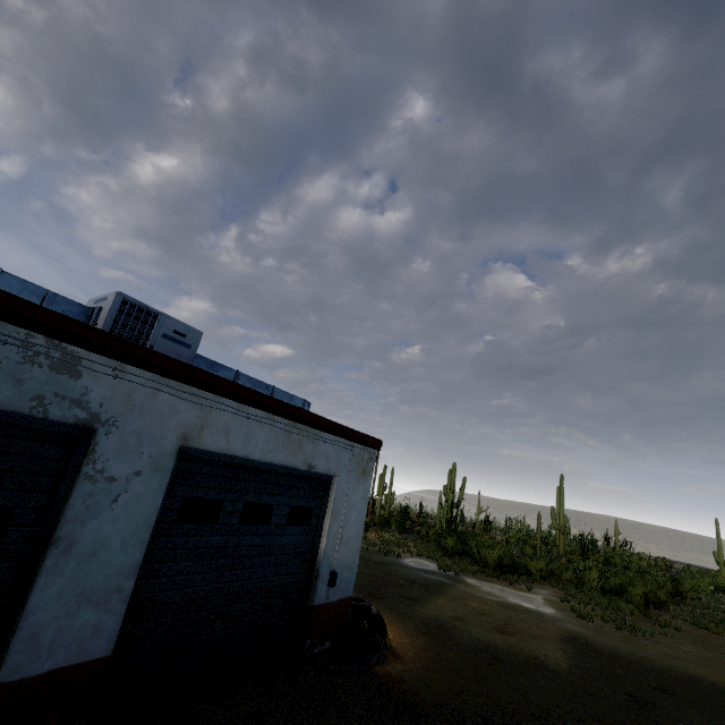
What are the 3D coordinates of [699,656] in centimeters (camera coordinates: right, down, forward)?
(1219, 1064, 1312)

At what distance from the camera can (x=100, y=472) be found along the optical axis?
4098mm

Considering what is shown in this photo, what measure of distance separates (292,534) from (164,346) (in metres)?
4.04

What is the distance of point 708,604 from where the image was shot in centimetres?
2681

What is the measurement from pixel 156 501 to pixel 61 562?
1024 mm

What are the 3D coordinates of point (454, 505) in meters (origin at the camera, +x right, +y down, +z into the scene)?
(8.77, 13.61, 34.44)

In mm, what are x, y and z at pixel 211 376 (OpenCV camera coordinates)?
(-2164, 203, 5188)

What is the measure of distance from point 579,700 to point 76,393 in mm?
10856

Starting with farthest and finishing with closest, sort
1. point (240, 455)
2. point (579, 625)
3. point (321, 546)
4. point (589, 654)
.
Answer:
point (579, 625)
point (589, 654)
point (321, 546)
point (240, 455)

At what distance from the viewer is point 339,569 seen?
7586 mm

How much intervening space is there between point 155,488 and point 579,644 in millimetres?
13950

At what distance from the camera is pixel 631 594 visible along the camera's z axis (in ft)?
67.3

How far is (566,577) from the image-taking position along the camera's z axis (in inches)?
951

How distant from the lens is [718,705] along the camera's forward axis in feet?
29.2

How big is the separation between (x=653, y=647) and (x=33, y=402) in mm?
19431

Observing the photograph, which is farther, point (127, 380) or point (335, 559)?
point (335, 559)

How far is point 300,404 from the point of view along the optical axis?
336 inches

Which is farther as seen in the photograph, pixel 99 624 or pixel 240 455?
pixel 240 455

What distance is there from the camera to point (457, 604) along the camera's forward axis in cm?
1374

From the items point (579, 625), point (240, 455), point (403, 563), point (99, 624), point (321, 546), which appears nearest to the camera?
point (99, 624)

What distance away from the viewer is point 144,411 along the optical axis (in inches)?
177

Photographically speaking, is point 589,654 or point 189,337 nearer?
point 189,337

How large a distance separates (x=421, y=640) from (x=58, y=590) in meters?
8.36
